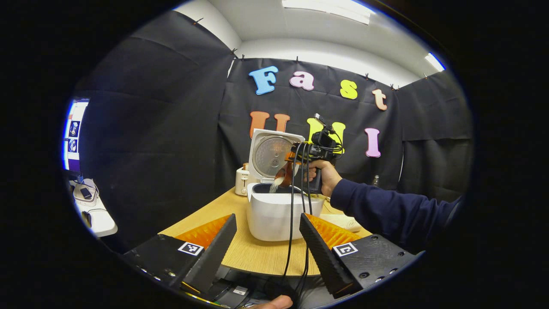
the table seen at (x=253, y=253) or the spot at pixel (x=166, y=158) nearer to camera Closer: the table seen at (x=253, y=253)
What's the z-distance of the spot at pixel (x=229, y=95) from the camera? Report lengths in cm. It's roughly 97.4 cm from the lens.
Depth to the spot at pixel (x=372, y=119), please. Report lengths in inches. Looks like 36.9 in.
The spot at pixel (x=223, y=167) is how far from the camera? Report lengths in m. It's about 1.005 m away.
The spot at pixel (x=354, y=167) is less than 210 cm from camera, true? Yes.
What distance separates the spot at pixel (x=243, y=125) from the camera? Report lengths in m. Looks like 1.007 m.
